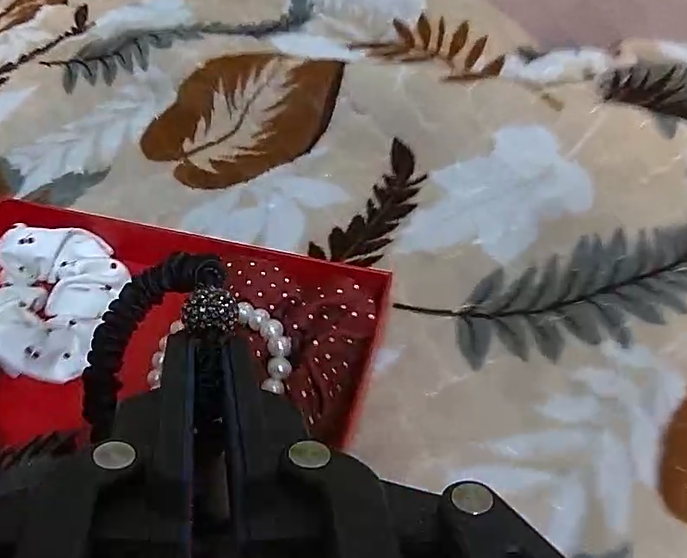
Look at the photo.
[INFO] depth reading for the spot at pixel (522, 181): 0.311 meters
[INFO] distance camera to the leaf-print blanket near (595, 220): 0.289 meters
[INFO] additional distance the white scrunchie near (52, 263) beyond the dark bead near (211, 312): 0.122 meters
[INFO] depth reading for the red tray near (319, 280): 0.243 meters
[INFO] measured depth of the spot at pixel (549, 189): 0.305 meters
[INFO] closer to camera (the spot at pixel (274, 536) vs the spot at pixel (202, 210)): the spot at pixel (274, 536)
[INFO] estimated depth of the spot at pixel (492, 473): 0.214 meters
